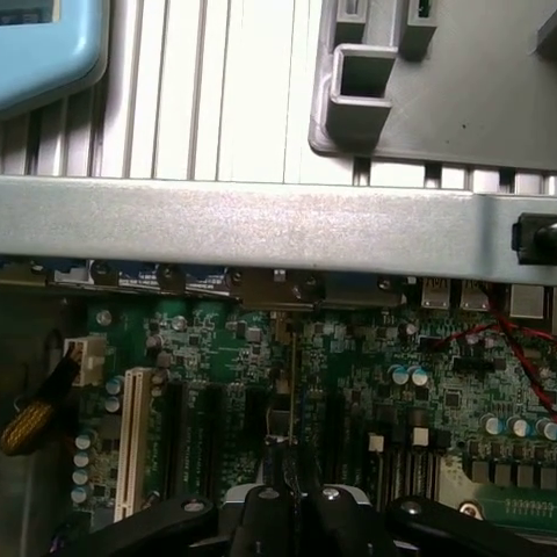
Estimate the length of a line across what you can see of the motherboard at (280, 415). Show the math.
Real span ≈ 23.9 cm
Edge pixels: (81, 409), (556, 425)
Apparent span = √((556 - 81)² + (425 - 409)²) = 475 px
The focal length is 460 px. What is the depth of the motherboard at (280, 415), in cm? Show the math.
Depth = focal length · real span / apparent span = 460 · 23.9 / 475 = 23.1 cm
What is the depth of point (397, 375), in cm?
22.3
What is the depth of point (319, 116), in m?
0.257
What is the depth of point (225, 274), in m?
0.127
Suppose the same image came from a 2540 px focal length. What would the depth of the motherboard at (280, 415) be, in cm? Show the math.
Depth = focal length · real span / apparent span = 2540 · 23.9 / 475 = 127.8 cm
